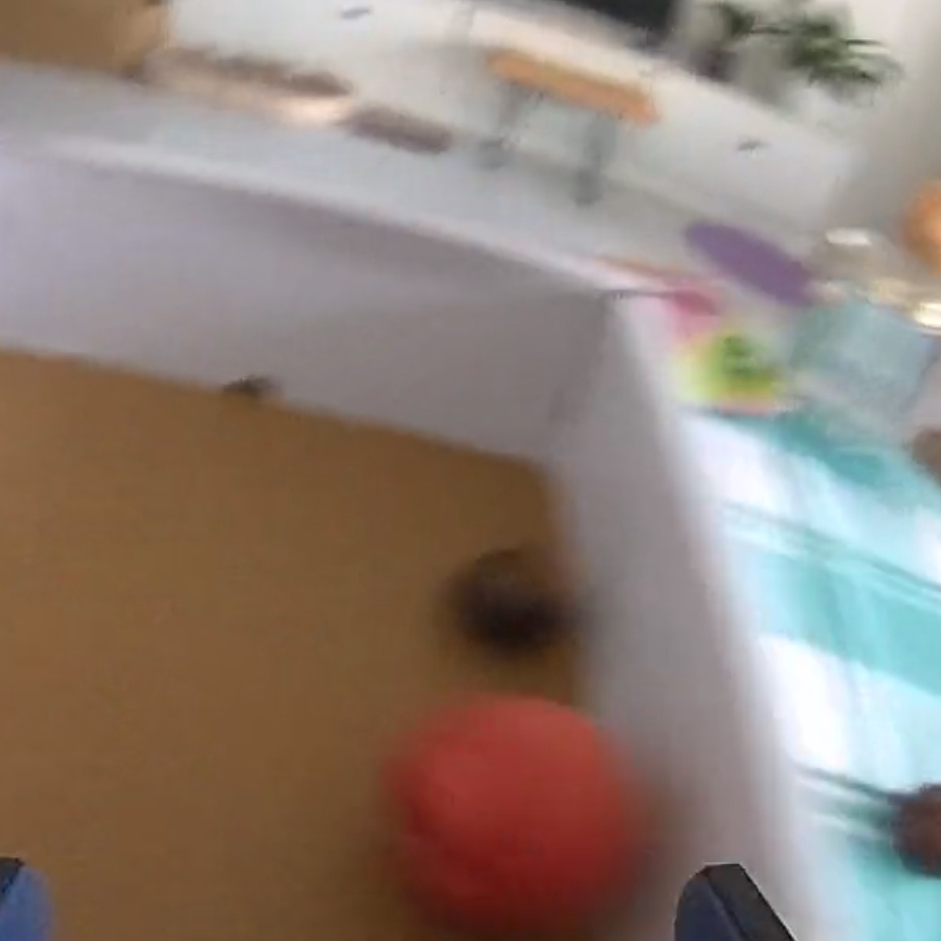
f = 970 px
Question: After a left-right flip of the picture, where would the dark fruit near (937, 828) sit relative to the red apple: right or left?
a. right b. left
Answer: b

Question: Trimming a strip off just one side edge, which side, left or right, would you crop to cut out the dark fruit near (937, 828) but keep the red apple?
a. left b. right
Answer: b

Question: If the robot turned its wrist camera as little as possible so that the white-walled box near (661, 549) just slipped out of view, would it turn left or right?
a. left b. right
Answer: a

